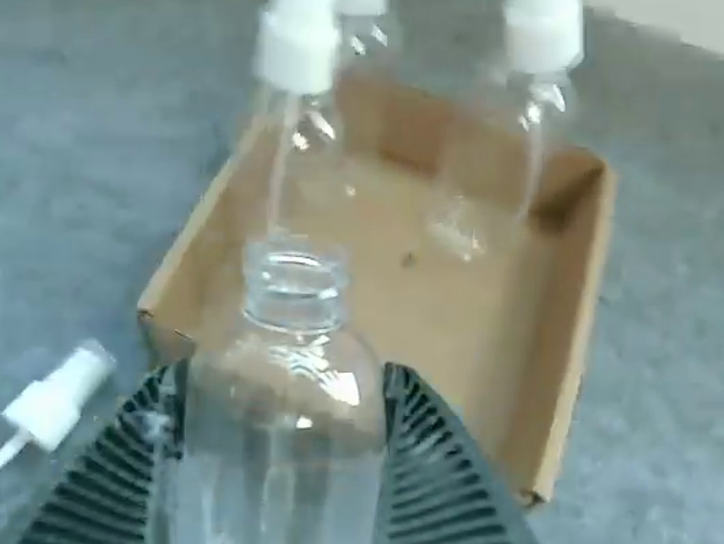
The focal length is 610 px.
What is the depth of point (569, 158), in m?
0.268
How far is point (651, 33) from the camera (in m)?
0.370
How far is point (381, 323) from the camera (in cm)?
26.1
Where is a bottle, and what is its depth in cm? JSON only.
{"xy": [486, 182], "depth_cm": 25.3}
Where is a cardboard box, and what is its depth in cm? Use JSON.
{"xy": [496, 331], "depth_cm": 26.2}
